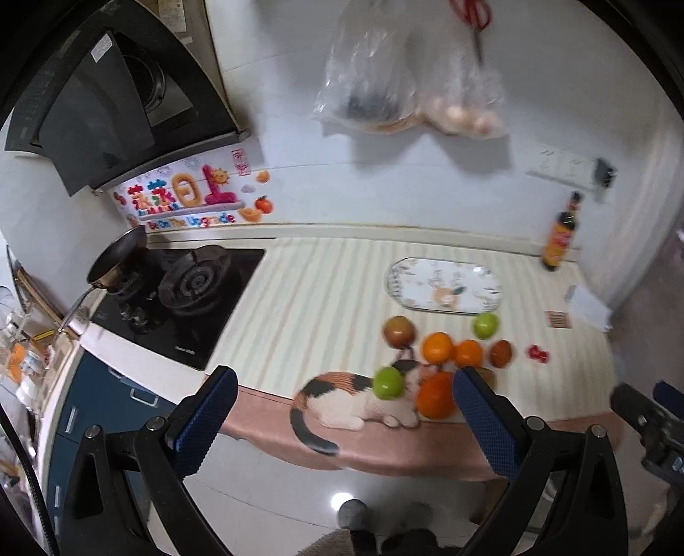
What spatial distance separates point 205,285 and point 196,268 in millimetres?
99

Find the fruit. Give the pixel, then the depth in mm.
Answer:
[436, 396], 381 mm

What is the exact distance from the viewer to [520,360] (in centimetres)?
44.5

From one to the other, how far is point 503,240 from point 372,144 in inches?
17.41

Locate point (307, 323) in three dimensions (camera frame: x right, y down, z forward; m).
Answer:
(-0.081, 0.074, 0.573)

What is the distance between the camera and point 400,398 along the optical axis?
44.2 centimetres

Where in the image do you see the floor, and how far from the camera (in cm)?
[339, 496], 88.1 cm

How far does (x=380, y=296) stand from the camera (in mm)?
602

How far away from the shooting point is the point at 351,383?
47.3cm

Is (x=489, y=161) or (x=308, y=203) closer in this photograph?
(x=489, y=161)

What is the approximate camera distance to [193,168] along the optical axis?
0.644 meters

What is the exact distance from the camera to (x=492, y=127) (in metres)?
0.353

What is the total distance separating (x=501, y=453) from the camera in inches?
2.57

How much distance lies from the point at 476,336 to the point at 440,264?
0.696 feet

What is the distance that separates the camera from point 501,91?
0.297 metres

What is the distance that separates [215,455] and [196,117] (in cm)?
140.3

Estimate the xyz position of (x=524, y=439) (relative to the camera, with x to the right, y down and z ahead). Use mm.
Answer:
(59, 49, 60)

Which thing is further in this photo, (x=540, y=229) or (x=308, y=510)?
(x=308, y=510)
